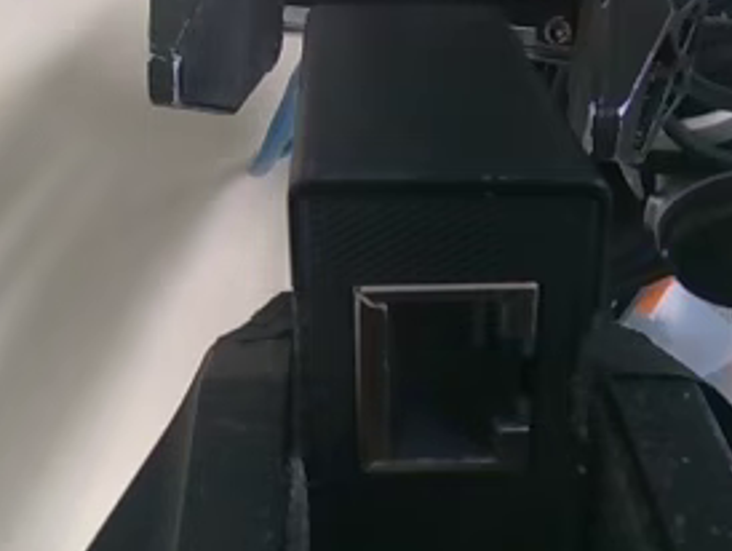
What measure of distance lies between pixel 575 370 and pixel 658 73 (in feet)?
0.22

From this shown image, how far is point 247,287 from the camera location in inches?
12.30

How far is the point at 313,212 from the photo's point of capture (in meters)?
0.07

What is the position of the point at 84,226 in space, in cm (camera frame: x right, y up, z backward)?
(-7.5, 1.3, -27.9)

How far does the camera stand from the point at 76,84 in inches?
12.44

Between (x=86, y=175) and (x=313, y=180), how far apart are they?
0.23 m

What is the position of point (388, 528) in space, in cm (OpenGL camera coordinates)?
(0.2, -1.9, -8.1)

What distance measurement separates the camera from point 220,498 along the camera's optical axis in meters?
0.07

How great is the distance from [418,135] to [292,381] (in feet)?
0.07

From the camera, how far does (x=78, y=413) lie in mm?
239

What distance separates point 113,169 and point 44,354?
78 mm

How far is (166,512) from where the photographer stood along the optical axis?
0.228 ft

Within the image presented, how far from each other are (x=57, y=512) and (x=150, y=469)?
0.16m

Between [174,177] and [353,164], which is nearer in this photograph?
[353,164]

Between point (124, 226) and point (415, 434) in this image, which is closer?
point (415, 434)

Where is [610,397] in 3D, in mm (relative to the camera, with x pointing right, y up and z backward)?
(18, -9, -78)

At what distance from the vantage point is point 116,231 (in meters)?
0.29

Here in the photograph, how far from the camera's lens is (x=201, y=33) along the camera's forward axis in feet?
0.42

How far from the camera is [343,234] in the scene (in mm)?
74
